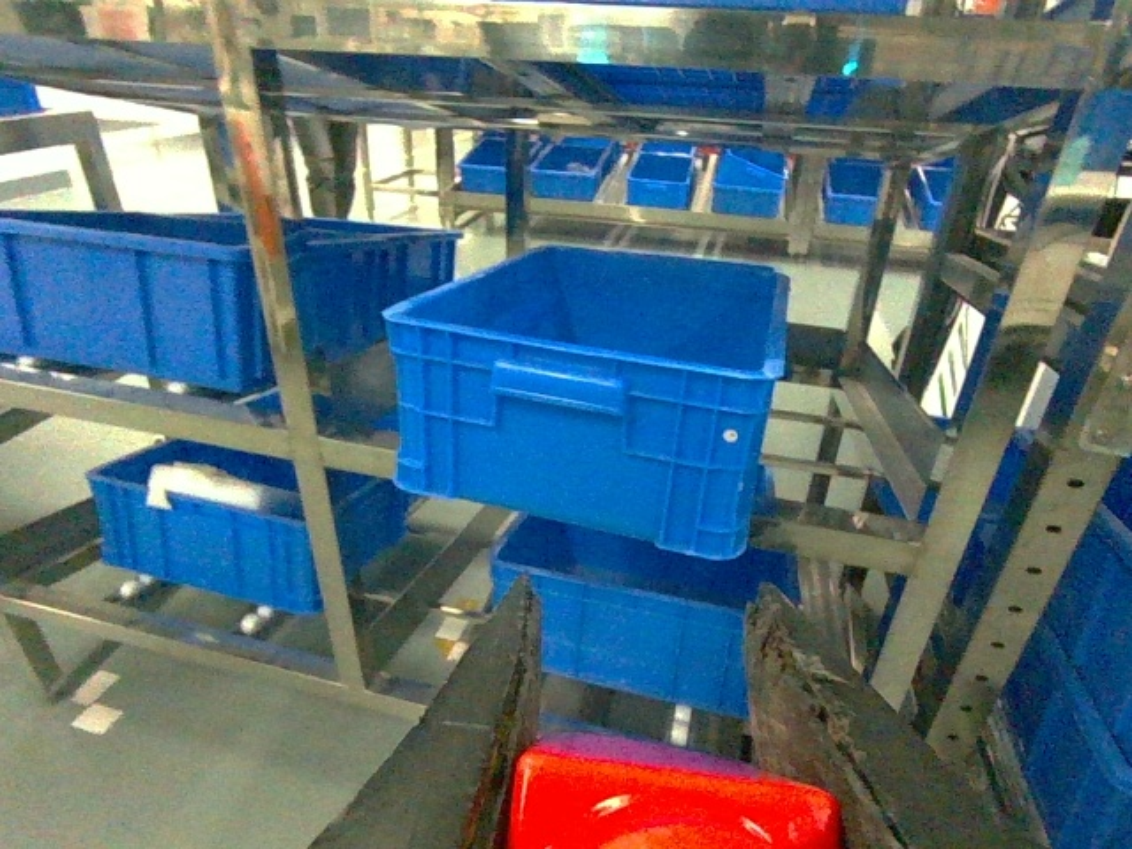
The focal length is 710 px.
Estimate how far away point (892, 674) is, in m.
0.74
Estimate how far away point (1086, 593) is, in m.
0.73
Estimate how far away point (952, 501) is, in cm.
63.0
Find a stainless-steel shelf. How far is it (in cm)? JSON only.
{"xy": [285, 354], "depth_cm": 73.2}
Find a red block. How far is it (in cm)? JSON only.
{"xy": [673, 805], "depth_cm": 6.4}
